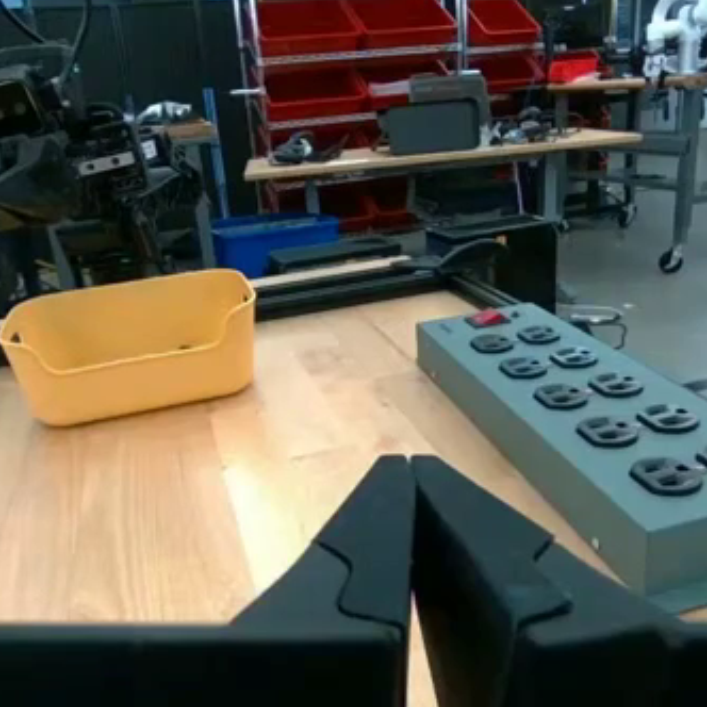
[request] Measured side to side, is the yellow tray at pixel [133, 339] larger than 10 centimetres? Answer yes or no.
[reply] yes
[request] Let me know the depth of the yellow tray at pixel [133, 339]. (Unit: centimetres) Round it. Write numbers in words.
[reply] sixty-three centimetres
